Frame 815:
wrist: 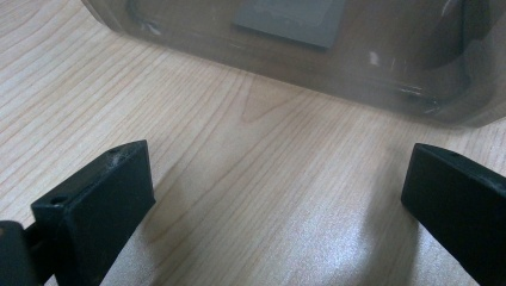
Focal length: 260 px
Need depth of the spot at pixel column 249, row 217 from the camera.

93 mm

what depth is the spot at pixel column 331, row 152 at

104 mm

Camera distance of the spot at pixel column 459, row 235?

68 mm

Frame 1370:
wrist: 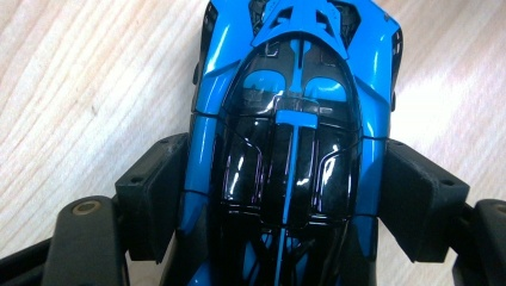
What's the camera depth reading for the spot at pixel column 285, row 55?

76 mm

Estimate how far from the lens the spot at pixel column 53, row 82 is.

109 mm

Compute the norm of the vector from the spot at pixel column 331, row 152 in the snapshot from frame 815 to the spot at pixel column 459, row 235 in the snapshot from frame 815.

47 mm

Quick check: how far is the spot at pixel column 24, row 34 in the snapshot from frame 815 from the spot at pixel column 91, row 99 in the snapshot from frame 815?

60 mm

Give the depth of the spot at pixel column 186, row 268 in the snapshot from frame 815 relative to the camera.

85 mm

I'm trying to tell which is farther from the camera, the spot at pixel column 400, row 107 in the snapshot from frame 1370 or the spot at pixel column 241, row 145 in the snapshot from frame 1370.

the spot at pixel column 400, row 107 in the snapshot from frame 1370

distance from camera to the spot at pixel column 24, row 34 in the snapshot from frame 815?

131 mm

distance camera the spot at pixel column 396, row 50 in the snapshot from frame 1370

77 mm

